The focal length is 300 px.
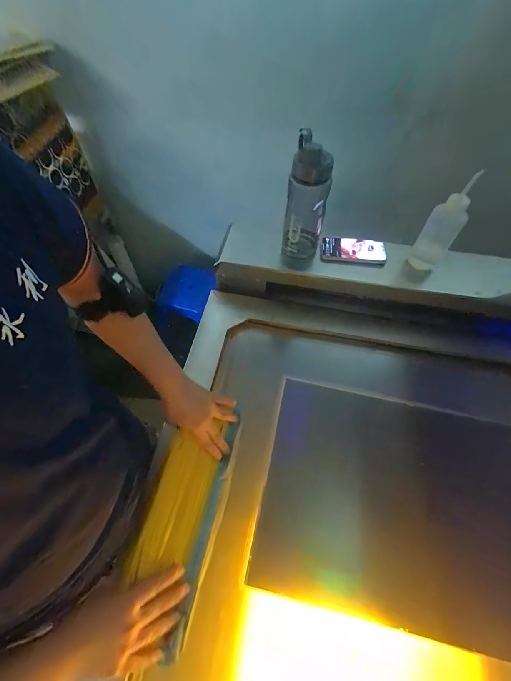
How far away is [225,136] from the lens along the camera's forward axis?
847mm

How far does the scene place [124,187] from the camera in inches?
52.32

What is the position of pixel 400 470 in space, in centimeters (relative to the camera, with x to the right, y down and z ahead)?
(30.3, 27.3, 63.3)

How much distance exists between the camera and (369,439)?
66.4 cm

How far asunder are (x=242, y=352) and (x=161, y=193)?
907 mm

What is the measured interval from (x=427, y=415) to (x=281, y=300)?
439 millimetres

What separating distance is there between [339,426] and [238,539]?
0.31 meters

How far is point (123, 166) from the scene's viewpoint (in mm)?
1241

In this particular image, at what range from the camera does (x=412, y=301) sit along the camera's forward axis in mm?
747

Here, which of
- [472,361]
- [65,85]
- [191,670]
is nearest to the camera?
[191,670]

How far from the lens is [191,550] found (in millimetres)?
496

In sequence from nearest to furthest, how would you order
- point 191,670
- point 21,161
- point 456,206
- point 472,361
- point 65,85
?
point 21,161
point 191,670
point 456,206
point 472,361
point 65,85

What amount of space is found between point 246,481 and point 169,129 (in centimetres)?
103.9

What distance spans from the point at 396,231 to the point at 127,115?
982mm

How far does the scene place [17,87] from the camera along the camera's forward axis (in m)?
1.05

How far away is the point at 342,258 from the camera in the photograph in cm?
75.9

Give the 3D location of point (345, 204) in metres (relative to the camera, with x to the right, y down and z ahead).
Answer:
(0.310, -0.466, 1.040)

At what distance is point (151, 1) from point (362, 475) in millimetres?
1077

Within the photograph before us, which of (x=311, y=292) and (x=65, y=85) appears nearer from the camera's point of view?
(x=311, y=292)

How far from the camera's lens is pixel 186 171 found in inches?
42.85

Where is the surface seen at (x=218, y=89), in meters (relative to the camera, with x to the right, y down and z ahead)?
(-0.089, -0.605, 0.729)

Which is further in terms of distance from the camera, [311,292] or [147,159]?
[147,159]
